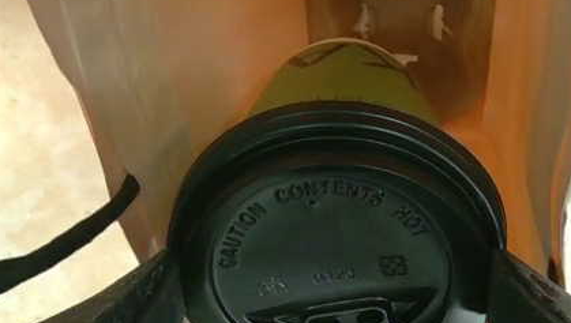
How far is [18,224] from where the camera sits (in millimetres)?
337

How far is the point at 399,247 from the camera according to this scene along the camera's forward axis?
0.447ft

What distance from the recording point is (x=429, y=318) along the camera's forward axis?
14.4 centimetres

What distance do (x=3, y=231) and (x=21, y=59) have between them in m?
0.10

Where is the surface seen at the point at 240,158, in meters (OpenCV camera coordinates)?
(-0.010, -0.001, 0.137)

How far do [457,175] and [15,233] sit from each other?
0.918ft

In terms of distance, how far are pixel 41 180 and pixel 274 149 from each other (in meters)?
0.24

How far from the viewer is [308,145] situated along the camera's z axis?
133 millimetres

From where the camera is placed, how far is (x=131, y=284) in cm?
11.7

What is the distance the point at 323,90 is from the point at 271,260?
0.05 meters

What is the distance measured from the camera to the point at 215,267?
143 millimetres

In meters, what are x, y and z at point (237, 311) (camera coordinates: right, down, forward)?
(-0.011, 0.037, 0.148)

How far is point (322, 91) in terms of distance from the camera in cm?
16.3

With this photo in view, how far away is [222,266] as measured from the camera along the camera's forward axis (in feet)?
0.47

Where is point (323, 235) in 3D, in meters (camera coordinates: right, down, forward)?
(0.009, 0.017, 0.137)

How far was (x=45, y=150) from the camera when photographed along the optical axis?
0.33m

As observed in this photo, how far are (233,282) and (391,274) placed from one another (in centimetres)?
3.8

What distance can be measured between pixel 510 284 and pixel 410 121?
0.138 feet
